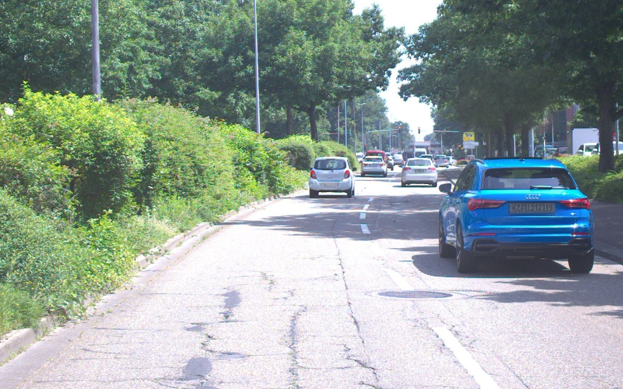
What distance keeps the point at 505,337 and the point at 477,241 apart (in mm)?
6065

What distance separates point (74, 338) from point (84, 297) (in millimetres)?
1511

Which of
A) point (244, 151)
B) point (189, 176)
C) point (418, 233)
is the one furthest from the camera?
point (244, 151)

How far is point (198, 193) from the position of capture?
93.8ft

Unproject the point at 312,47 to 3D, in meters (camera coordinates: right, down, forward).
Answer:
(0.04, -8.35, 73.14)

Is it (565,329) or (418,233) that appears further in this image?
(418,233)

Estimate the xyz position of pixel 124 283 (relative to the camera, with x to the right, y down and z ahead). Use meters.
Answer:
(-2.19, 1.04, 14.95)

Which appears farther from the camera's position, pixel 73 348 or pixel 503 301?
pixel 503 301

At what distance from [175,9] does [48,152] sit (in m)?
62.0

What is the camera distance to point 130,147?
20471 mm

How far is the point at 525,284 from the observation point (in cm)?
1568

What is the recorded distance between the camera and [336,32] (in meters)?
77.5

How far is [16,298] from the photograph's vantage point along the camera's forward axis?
10312 millimetres

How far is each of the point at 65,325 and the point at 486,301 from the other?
473 centimetres

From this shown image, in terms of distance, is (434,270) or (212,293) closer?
(212,293)

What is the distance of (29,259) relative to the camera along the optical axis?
1125cm

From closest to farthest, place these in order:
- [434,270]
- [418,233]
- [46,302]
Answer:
1. [46,302]
2. [434,270]
3. [418,233]

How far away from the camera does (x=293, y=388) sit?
846cm

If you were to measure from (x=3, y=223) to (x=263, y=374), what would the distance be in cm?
359

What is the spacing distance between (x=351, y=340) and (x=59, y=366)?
256 centimetres

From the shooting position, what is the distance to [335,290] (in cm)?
1481

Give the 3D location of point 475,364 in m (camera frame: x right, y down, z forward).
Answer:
(1.23, 1.27, 9.59)

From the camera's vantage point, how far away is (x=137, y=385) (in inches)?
340
